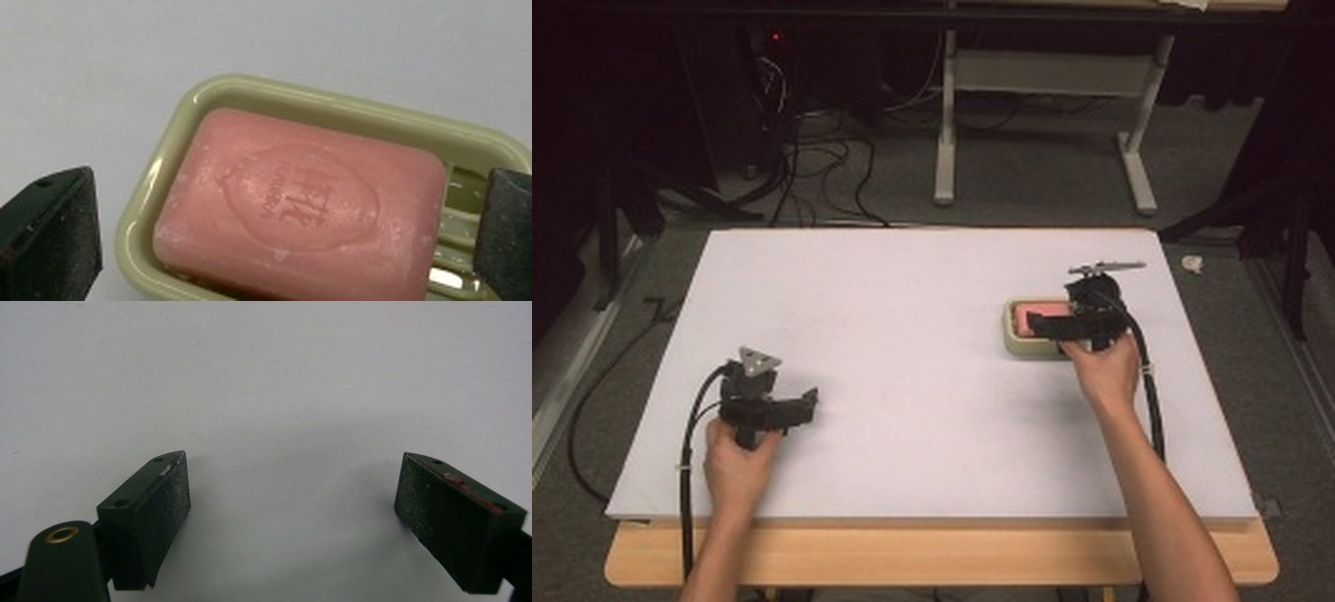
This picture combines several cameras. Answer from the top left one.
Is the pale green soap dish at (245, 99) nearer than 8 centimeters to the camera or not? No
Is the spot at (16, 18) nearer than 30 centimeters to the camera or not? Yes
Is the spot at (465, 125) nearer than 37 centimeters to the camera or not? Yes
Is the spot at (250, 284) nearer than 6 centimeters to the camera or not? No
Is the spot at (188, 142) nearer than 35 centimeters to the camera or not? Yes
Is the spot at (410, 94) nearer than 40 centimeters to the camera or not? Yes
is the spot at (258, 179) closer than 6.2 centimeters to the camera No
